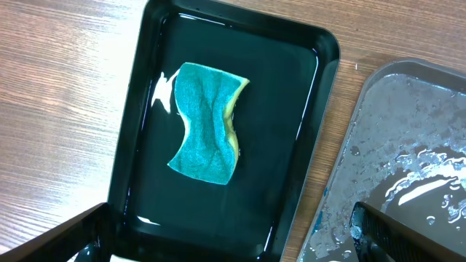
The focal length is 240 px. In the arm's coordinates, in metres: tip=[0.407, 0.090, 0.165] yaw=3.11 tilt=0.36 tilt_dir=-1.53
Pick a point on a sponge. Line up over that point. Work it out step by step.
Sponge: at (209, 87)
Going straight down, the gripper lands at: (236, 151)
Gap right in the image ≈ -0.027 m
Gap up in the image ≈ 0.063 m
Image right, in the arm's axes = (cos(yaw), sin(yaw)) = (cos(3.11), sin(3.11)) = (-1.000, 0.032)
Image up, in the arm's axes = (-sin(yaw), cos(yaw)) = (-0.032, -1.000)
Move = gap right × image right + gap up × image up = -0.027 × (-1.000, 0.032) + 0.063 × (-0.032, -1.000) = (0.025, -0.064) m
Goal = tip + move = (0.407, 0.090) + (0.025, -0.064) = (0.432, 0.026) m
Length of the move = √(0.025² + (-0.064)²) = 0.069 m
Already lined up (within 0.02 m)? 0.069 ≥ 0.02, so no
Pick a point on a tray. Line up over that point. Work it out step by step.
Tray: at (190, 219)
Going straight down, the gripper lands at: (236, 151)
Gap right in the image ≈ -0.053 m
Gap up in the image ≈ -0.087 m
Image right, in the arm's axes = (cos(yaw), sin(yaw)) = (cos(3.11), sin(3.11)) = (-1.000, 0.032)
Image up, in the arm's axes = (-sin(yaw), cos(yaw)) = (-0.032, -1.000)
Move = gap right × image right + gap up × image up = -0.053 × (-1.000, 0.032) + (-0.087) × (-0.032, -1.000) = (0.056, 0.085) m
Goal = tip + move = (0.407, 0.090) + (0.056, 0.085) = (0.463, 0.175) m
Length of the move = √(0.056² + 0.085²) = 0.102 m
Already lined up (within 0.02 m)? 0.102 ≥ 0.02, so no
